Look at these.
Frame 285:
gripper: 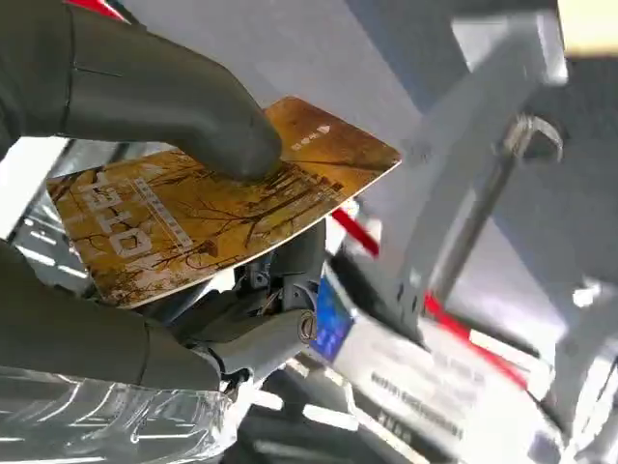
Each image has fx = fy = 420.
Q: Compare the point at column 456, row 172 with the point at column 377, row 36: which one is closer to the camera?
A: point at column 456, row 172
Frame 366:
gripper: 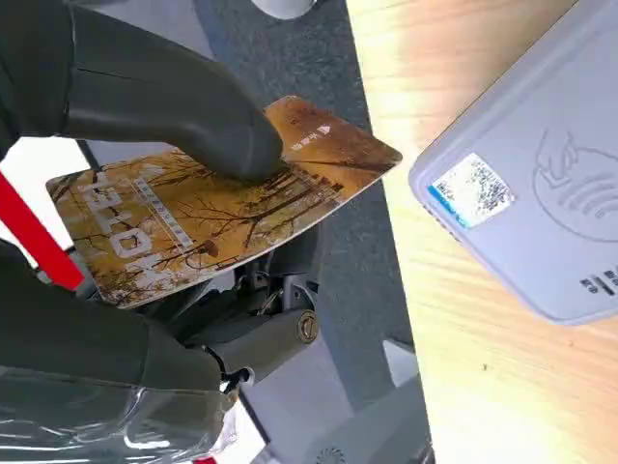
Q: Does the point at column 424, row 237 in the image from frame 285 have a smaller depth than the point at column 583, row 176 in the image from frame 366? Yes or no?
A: No.
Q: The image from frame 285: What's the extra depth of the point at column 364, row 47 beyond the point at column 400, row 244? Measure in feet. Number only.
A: 2
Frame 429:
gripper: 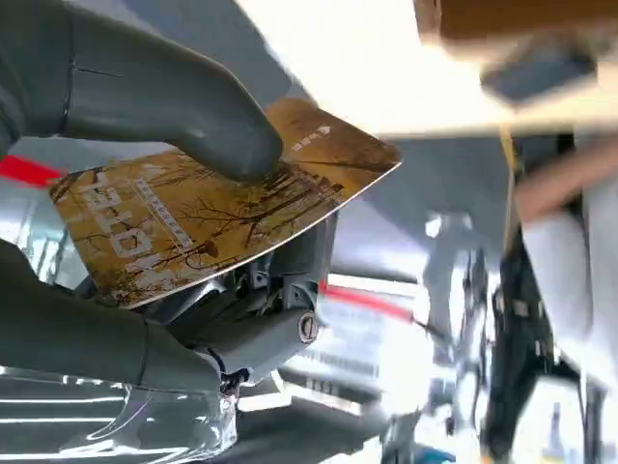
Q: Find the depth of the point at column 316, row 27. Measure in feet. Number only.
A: 1
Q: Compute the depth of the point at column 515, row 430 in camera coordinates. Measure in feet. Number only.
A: 5
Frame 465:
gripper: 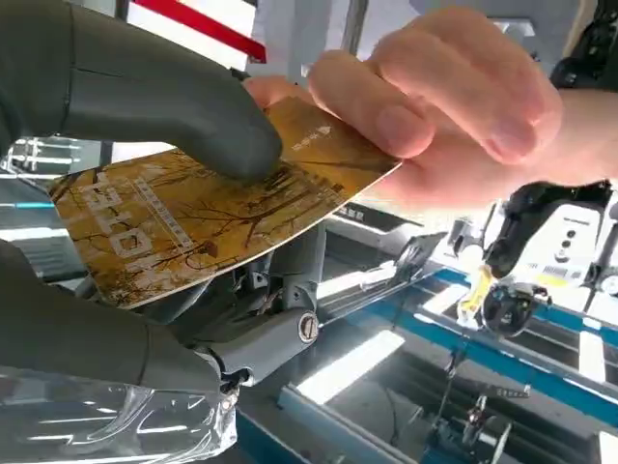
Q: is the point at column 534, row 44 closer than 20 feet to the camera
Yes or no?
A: Yes.
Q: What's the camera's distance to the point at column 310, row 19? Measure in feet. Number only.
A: 4
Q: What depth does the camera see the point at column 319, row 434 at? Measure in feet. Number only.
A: 7
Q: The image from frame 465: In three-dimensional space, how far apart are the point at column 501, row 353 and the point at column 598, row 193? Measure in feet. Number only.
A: 8
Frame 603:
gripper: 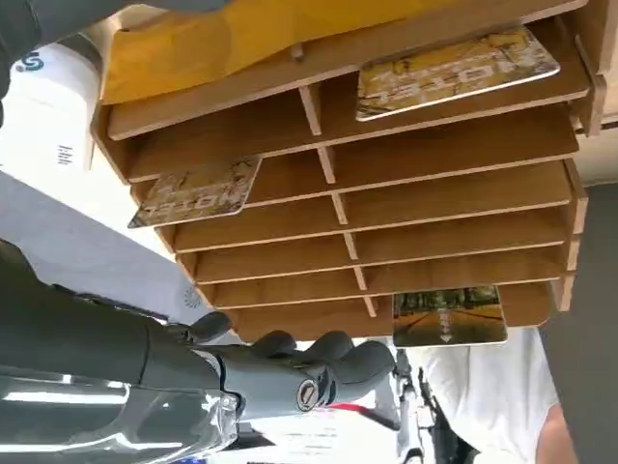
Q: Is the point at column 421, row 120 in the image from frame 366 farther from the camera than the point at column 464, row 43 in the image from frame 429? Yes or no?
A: Yes.
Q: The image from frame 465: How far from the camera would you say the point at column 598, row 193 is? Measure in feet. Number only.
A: 5
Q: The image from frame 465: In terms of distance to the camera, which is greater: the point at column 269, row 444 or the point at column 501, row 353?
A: point at column 501, row 353
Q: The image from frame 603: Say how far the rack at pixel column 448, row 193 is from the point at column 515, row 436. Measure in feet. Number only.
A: 3
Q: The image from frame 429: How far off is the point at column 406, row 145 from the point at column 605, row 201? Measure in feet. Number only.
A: 5
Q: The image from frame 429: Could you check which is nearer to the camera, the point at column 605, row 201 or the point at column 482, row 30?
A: point at column 482, row 30
